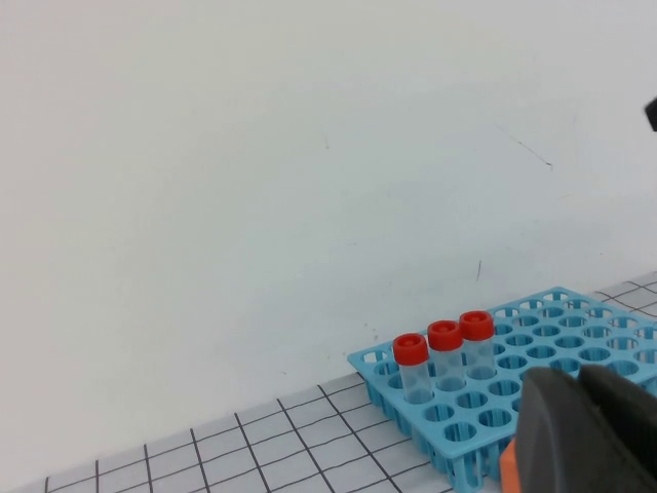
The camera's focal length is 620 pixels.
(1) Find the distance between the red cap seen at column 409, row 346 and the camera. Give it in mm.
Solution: 502 millimetres
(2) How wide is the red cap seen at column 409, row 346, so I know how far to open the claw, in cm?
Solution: 2.7 centimetres
